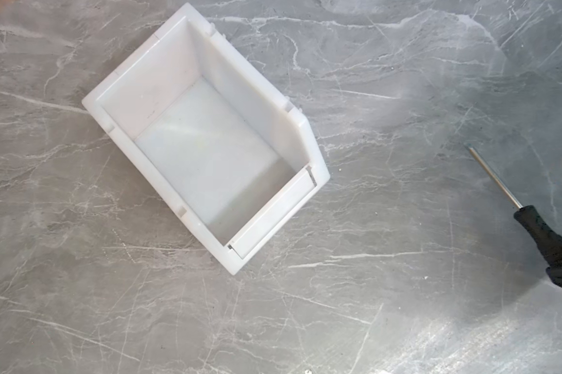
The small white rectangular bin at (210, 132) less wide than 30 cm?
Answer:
yes
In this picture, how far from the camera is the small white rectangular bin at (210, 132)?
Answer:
~339 mm
